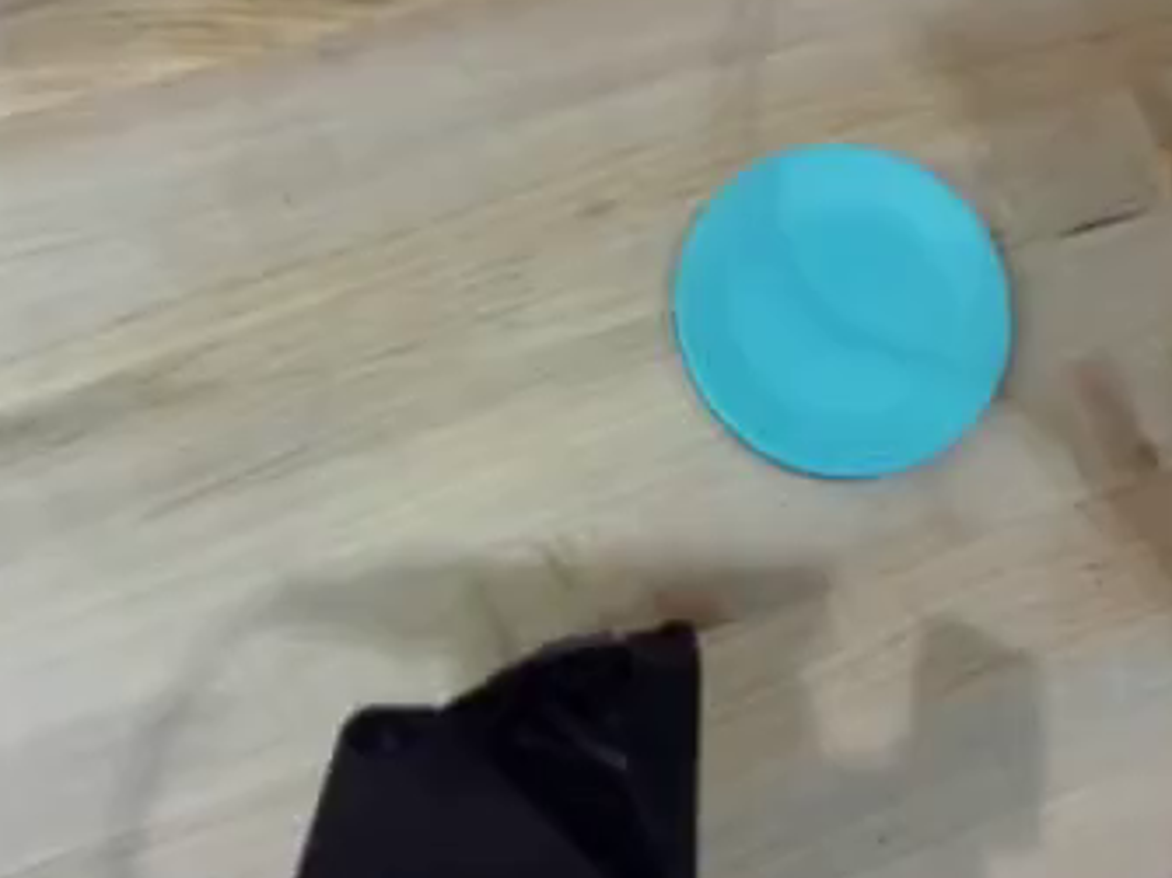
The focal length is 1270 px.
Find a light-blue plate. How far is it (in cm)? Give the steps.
Position in the image: (837, 288)
Edges: (673, 313), (1009, 313)
Size in pixels = 1009 - 673 = 336 px
Real size ≈ 11.5 cm
Distance from the camera = focal length × real size / size in pixels = 1270 × 11.5 / 336 = 43.5 cm
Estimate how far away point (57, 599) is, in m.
0.393
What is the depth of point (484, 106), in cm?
42.9
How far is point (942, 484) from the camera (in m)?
0.435
